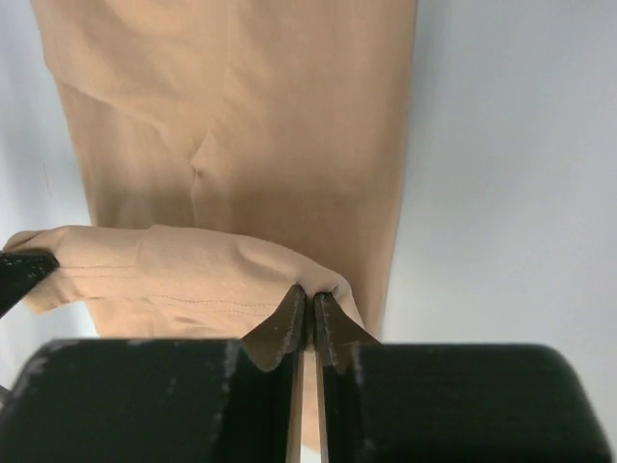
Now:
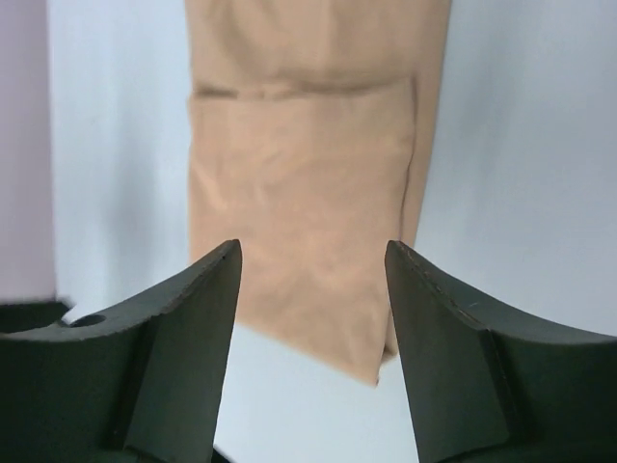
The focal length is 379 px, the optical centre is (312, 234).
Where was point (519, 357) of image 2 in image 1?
on the gripper
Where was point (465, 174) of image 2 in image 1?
[469, 161]
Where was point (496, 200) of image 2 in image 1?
[512, 196]
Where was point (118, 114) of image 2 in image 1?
out of view
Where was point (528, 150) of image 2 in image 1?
[563, 130]
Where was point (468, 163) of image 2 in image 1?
[473, 146]
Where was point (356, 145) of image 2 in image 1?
[311, 118]
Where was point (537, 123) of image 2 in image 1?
[580, 90]
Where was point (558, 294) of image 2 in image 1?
[583, 309]
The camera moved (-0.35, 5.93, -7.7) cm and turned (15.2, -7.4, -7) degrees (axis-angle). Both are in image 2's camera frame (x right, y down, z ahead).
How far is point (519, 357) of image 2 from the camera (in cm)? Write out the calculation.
In image 1: it moves with the camera, so can't triangulate
Depth ~ 5.6 cm
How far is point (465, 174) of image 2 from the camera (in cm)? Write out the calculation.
In image 1: (469, 161)
Lens distortion: small
Corrected for the turn = (469, 161) rotated by (-15.2, 7.4, 7) degrees = (530, 285)
Disparity in y = 285 - 174 = 111 px
Pixels from centre = 285 - 234 = 51 px
Depth = (focal length * move down - pixels from centre * move ahead) / disparity = (379 * 5.93 - 51 * (-7.7)) / 111 = (2247.47 - (-392.7)) / 111 = 2640.17 / 111 = 23.8 cm
